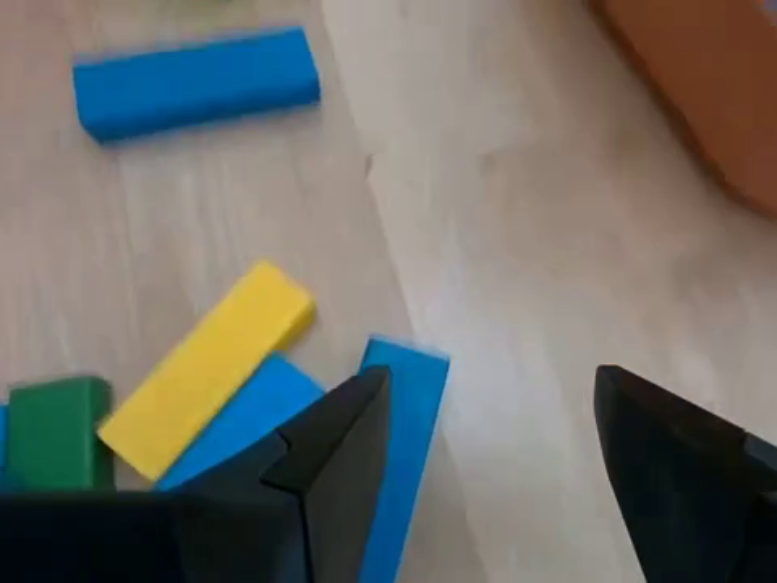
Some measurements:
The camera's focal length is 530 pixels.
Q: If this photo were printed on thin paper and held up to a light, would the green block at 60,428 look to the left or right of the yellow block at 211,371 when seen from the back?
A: right
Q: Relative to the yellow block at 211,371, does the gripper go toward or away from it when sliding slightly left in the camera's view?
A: toward
